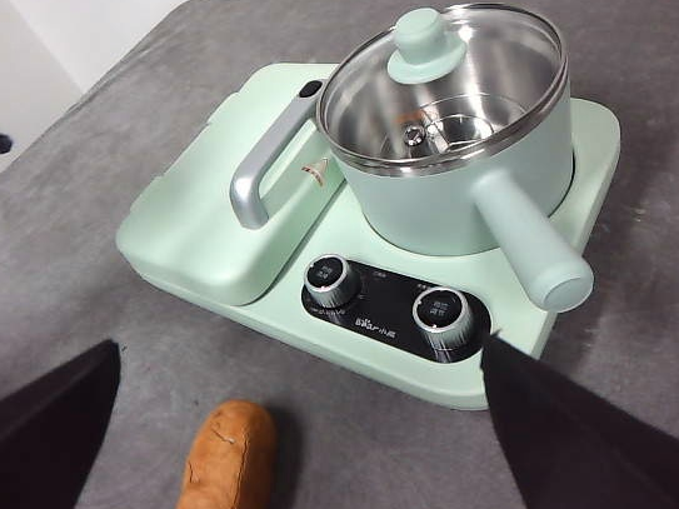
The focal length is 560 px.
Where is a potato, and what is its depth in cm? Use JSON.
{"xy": [228, 479], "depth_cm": 34.5}
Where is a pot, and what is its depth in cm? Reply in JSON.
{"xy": [444, 116], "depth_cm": 36.3}
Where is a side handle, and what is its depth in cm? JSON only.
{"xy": [244, 188], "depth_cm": 41.0}
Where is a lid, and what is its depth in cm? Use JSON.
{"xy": [447, 88], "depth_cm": 35.2}
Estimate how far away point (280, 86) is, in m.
0.546
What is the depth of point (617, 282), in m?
0.381
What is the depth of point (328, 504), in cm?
35.8
